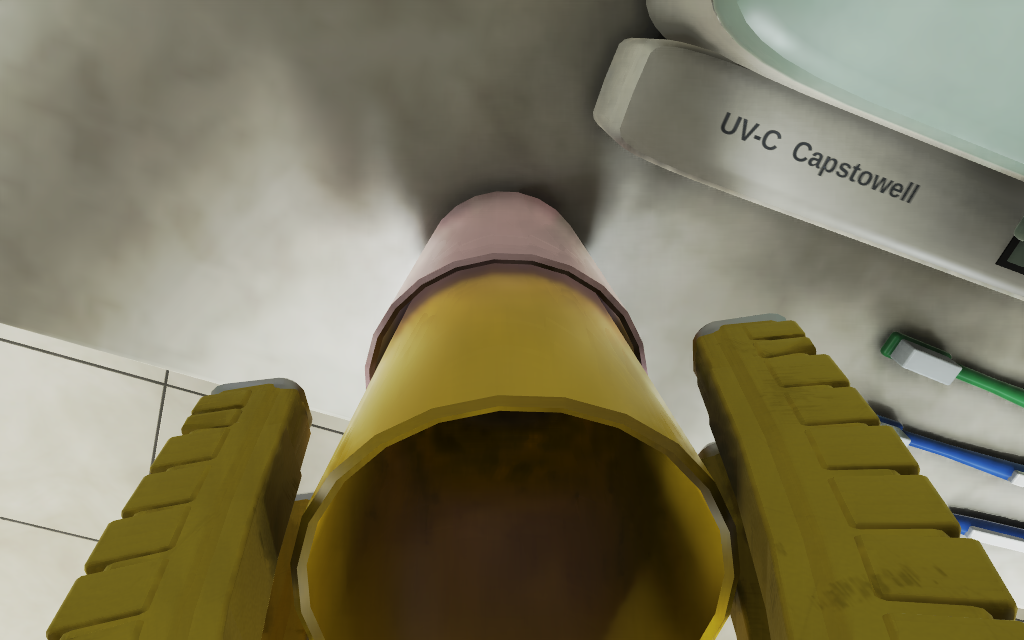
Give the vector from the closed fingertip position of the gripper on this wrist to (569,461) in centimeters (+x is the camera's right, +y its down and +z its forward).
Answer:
(1.6, 1.1, 3.5)

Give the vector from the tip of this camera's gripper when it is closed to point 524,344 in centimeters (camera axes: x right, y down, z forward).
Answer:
(0.3, -2.3, -3.3)

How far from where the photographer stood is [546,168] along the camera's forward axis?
24.1 centimetres

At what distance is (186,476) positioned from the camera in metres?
0.108

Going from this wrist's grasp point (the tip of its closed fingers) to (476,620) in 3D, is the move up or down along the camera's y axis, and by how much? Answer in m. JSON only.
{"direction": "down", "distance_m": 0.036}

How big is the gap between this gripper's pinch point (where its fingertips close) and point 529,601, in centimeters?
3.4

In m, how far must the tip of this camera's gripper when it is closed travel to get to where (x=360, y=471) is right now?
0.032

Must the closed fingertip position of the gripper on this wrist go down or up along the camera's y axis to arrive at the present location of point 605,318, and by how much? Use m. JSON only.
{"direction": "up", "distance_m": 0.028}

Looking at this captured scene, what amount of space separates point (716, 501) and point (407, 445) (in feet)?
0.294

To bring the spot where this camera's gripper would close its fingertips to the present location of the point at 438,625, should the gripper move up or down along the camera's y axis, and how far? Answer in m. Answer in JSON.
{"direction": "down", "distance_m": 0.035}

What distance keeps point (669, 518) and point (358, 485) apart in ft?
0.207

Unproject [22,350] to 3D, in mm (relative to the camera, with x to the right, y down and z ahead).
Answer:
(-846, 53, 1143)

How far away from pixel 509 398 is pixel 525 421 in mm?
111

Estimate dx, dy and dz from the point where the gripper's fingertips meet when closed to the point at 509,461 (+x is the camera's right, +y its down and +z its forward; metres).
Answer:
(0.000, 0.012, 0.043)

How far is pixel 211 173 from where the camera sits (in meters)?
0.239

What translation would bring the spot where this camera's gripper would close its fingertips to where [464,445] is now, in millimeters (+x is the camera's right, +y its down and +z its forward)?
(-13, 8, 45)

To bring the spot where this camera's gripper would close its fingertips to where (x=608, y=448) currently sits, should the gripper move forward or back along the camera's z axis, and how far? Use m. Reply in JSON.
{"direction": "forward", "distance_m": 0.024}

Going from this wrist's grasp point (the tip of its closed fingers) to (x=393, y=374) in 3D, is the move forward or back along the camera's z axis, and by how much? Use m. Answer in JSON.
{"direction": "back", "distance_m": 0.027}

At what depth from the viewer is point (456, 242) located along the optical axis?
0.175 m

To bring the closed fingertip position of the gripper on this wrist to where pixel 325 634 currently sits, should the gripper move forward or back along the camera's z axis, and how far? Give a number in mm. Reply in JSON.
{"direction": "back", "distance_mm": 34}
